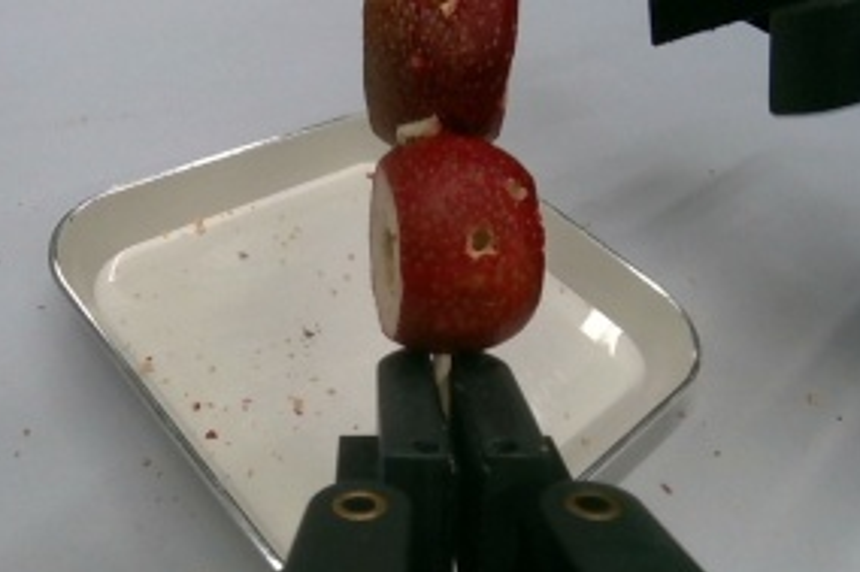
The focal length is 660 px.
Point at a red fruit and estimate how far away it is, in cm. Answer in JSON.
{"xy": [455, 222], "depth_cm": 8.6}
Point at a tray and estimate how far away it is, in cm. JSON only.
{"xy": [210, 258], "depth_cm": 20.6}
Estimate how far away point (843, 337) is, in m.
0.239
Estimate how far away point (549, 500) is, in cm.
7.1
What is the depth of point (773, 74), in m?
0.146
